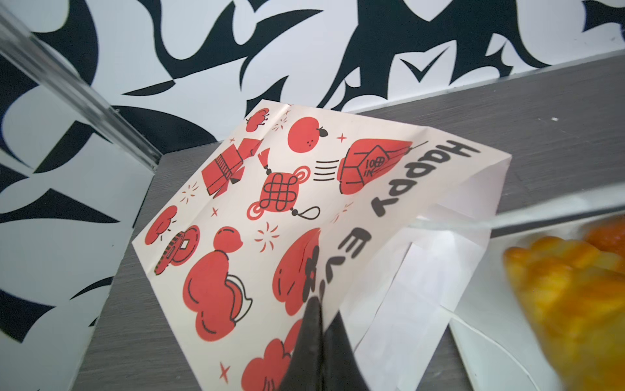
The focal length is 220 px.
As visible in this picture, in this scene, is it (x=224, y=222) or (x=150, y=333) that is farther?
(x=150, y=333)

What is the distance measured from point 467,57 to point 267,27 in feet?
1.18

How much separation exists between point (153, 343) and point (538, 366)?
421mm

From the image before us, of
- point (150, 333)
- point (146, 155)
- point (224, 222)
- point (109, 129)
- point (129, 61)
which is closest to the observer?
point (224, 222)

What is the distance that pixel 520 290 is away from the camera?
0.701ft

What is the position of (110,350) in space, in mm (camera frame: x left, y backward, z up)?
(272, -281, -197)

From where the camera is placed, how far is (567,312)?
0.576 ft

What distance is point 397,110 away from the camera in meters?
0.41

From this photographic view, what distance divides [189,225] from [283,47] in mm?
310

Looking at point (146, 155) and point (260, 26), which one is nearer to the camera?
point (260, 26)

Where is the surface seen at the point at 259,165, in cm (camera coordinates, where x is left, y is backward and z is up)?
(5.2, -18.8, 1.7)

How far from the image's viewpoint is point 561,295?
7.28 inches

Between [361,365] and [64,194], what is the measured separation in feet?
1.62

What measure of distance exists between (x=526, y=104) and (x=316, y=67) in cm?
36.4

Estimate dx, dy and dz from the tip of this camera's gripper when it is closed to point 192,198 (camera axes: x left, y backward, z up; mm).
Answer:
(117, -106, 41)

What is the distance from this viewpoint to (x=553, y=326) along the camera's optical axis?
0.18 m

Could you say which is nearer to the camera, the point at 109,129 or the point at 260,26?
the point at 260,26

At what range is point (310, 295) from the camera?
9.1 centimetres

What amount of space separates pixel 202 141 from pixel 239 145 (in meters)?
0.34

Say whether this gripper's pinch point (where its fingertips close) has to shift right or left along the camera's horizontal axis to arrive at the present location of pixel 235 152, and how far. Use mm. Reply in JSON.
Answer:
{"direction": "left", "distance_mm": 80}

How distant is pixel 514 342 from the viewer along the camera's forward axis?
213mm

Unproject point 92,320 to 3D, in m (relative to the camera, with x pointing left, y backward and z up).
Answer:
(0.375, -0.357, -0.205)

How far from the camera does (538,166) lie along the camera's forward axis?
305 mm

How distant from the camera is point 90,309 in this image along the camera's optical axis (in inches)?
14.02

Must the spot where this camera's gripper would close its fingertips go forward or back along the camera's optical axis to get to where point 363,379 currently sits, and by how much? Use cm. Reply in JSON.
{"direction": "back", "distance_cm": 3.5}

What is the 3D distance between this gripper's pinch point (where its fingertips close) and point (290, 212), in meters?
0.07

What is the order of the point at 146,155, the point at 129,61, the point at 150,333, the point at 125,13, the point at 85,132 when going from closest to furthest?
the point at 150,333 → the point at 125,13 → the point at 129,61 → the point at 85,132 → the point at 146,155
